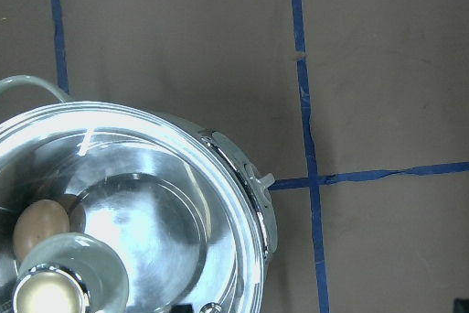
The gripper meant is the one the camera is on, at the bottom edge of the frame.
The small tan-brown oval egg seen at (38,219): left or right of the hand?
Left.

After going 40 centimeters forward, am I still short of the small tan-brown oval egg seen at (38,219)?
No.

